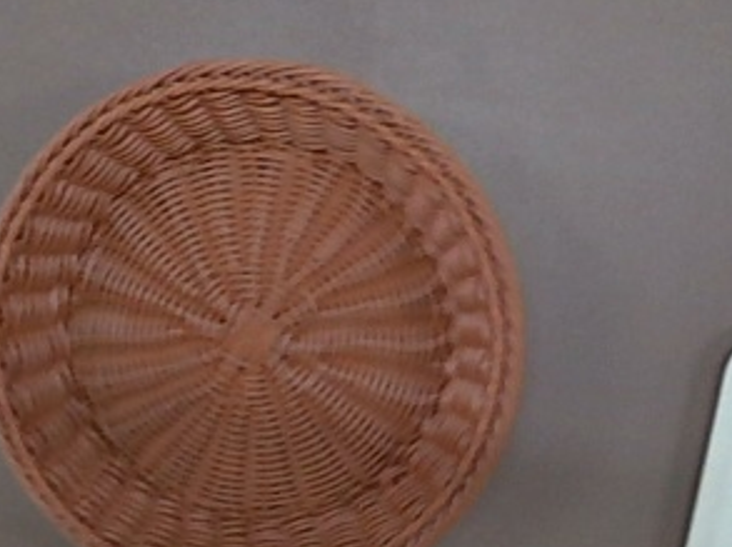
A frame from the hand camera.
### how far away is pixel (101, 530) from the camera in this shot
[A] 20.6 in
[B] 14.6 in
A

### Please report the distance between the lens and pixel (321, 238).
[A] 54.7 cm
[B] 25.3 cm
A

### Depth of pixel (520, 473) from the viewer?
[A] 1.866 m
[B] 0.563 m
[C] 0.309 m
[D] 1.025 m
B

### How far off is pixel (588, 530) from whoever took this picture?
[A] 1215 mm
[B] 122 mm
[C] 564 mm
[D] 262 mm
C

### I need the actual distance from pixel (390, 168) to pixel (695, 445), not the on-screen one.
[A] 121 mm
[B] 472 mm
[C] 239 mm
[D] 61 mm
C

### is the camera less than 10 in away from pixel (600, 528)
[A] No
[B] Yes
A

